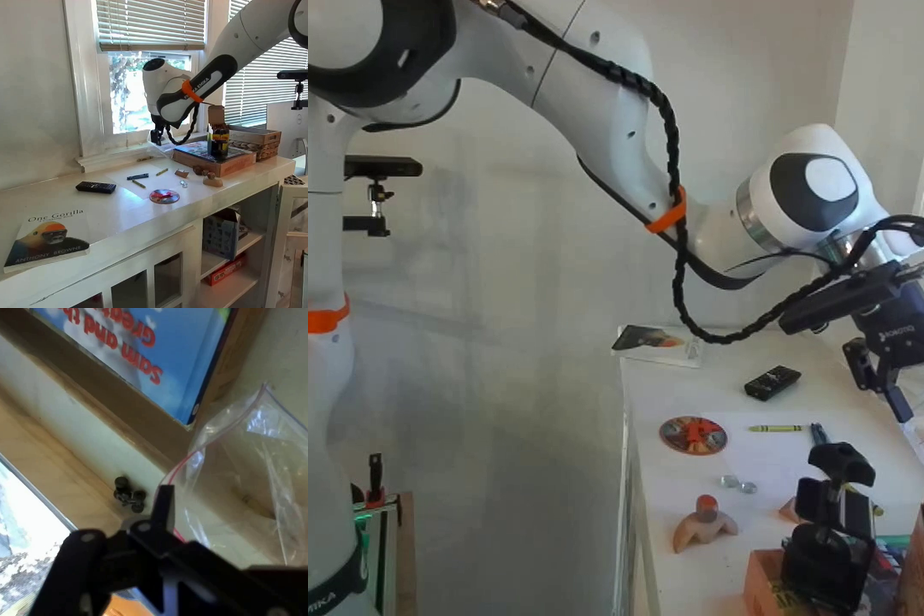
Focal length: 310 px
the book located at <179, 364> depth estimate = 23.5 cm.
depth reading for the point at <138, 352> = 25.8 cm.
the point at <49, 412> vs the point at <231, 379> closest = The point at <231, 379>.
